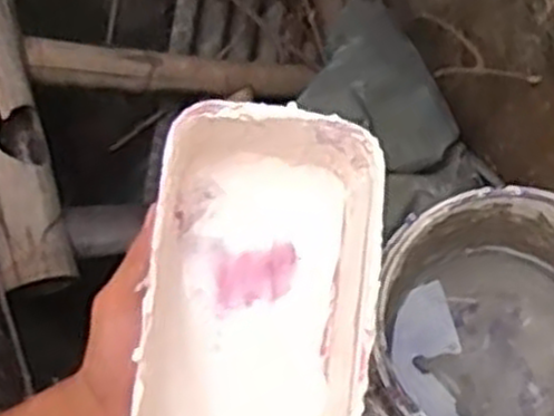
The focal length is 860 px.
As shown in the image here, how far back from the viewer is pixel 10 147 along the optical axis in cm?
100.4

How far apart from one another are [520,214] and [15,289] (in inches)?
21.61

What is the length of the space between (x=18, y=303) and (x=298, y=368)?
1.706 ft

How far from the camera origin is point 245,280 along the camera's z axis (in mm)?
497

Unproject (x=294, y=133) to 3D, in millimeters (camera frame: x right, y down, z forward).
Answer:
(10, -39, 463)

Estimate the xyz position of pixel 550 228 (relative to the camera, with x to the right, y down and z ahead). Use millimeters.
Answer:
(202, 14, 618)

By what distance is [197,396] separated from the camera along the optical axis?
472 millimetres

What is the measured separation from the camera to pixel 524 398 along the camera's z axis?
70.2cm

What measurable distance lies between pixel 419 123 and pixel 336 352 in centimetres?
75.5

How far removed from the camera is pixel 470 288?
2.440 ft

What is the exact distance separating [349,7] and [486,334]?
0.90 meters

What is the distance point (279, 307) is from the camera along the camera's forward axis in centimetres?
49.6

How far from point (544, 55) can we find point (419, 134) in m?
0.28

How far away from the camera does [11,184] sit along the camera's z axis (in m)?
0.94

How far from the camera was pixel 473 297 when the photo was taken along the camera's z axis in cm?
74.0

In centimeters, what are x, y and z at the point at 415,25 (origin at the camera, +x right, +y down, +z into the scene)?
(21.7, -28.2, 135.5)

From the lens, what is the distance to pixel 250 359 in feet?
1.60
